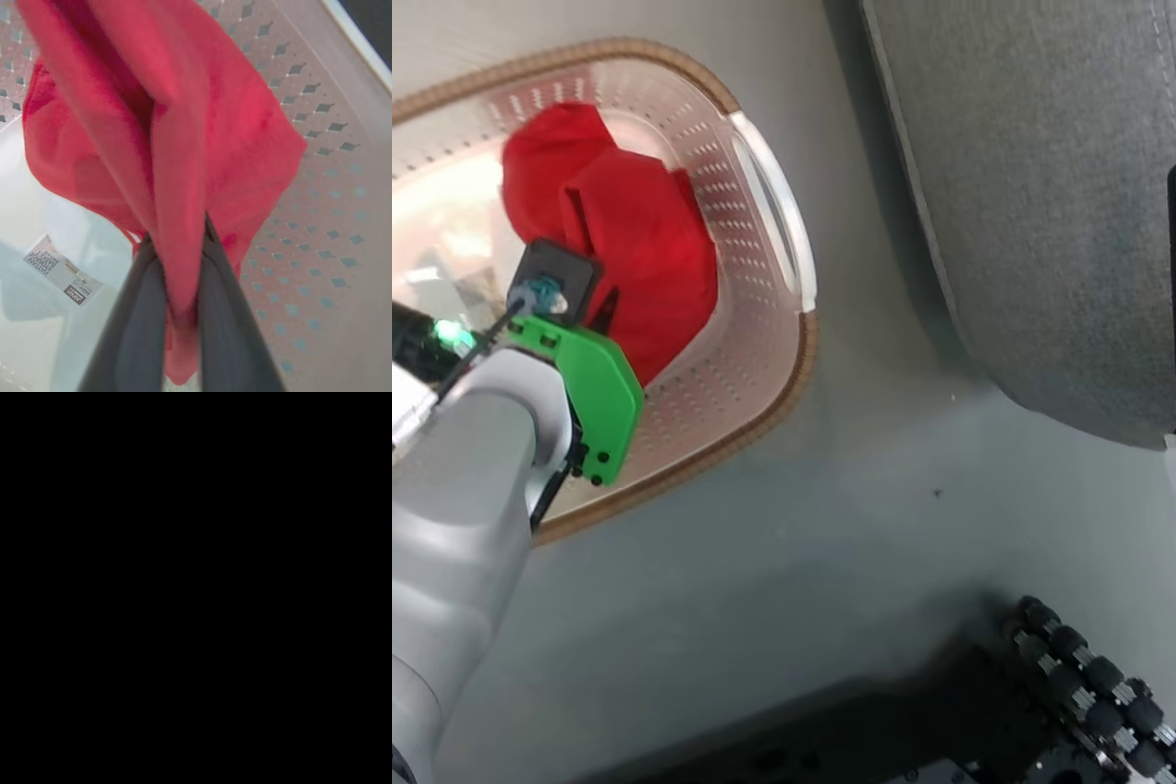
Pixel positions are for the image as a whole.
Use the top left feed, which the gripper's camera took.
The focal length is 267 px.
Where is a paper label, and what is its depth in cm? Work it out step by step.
Pixel: (62, 271)
Opposite edges: (34, 246), (91, 298)
Size in the image = √((91 - 34)² + (298 - 246)²) = 77 px
True size ≈ 5.9 cm
Depth = focal length × true size / size in the image = 267 × 5.9 / 77 = 20.5 cm
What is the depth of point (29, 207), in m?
0.196
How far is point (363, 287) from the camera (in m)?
0.140
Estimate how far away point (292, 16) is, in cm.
11.8
